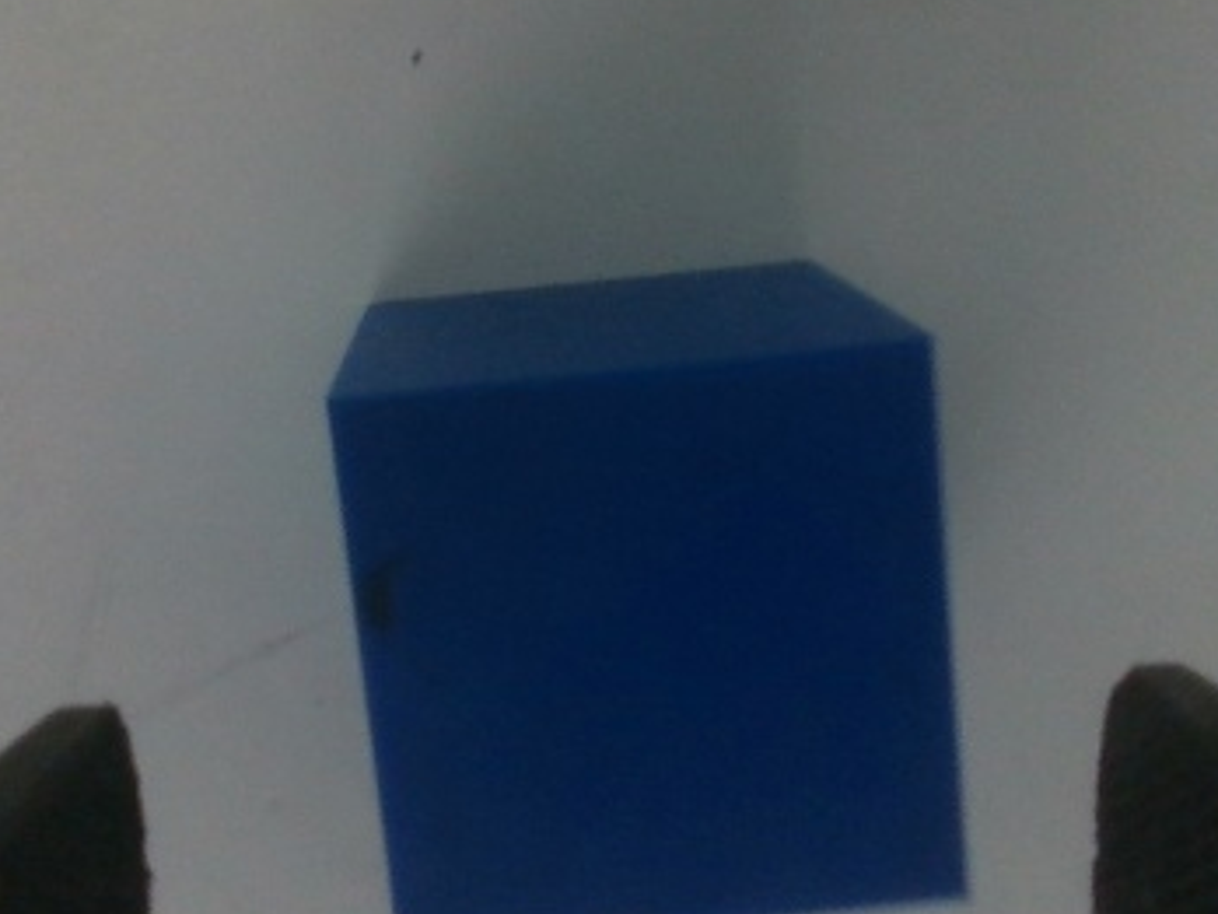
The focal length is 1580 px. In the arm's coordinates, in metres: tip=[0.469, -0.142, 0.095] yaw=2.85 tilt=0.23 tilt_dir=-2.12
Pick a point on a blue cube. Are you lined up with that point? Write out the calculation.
Blue cube: at (652, 600)
Spot straight below the gripper: (634, 724)
Gap right in the image ~ 0.002 m
Gap up in the image ~ 0.011 m
Image right, in the arm's axes = (cos(yaw), sin(yaw)) = (cos(2.85), sin(2.85)) = (-0.958, 0.287)
Image up, in the arm's axes = (-sin(yaw), cos(yaw)) = (-0.287, -0.958)
Move = gap right * image right + gap up * image up = 0.002 * (-0.958, 0.287) + 0.011 * (-0.287, -0.958) = (-0.005, -0.010) m
New position = tip + move = (0.469, -0.142) + (-0.005, -0.010) = (0.464, -0.152) m
Distance to move = sqrt((-0.005)**2 + (-0.010)**2) = 0.011 m
Lined up (within 0.02 m)? 0.011 < 0.02, so yes
